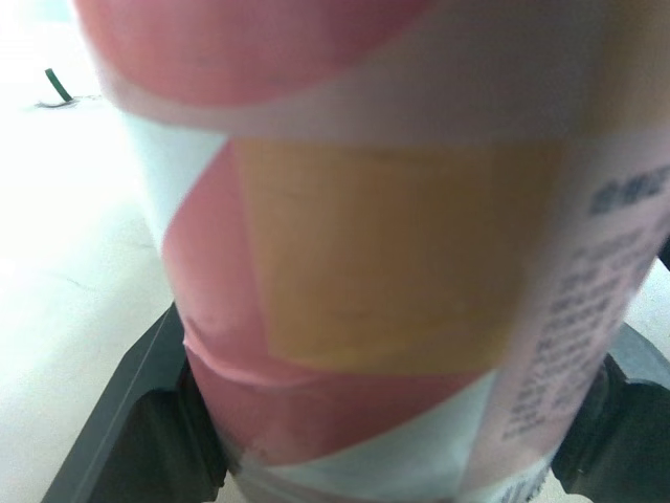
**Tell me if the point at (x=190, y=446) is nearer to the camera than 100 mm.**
Yes

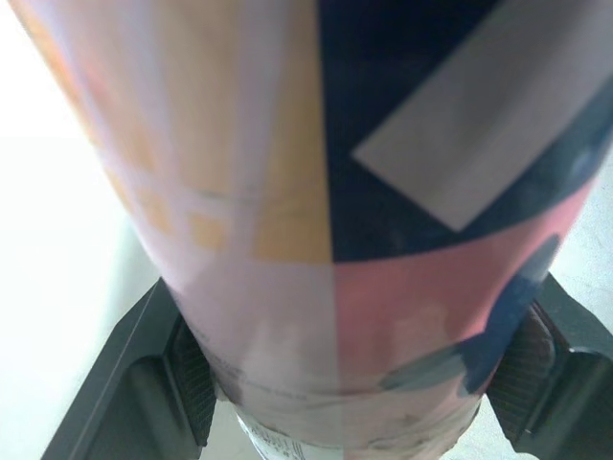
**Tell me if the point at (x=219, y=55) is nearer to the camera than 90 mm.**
Yes

